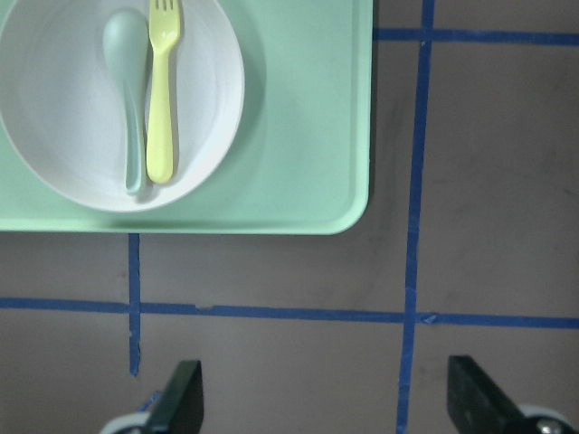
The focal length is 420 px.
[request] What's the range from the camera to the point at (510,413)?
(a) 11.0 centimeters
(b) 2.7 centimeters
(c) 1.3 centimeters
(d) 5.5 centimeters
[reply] (a) 11.0 centimeters
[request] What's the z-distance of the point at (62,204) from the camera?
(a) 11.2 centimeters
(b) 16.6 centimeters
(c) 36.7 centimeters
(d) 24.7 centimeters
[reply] (c) 36.7 centimeters
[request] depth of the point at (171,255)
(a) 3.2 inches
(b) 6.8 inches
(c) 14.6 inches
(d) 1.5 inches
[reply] (c) 14.6 inches
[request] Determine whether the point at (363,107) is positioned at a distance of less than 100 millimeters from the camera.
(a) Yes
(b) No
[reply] (b) No
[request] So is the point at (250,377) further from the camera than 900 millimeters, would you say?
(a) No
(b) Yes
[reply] (a) No
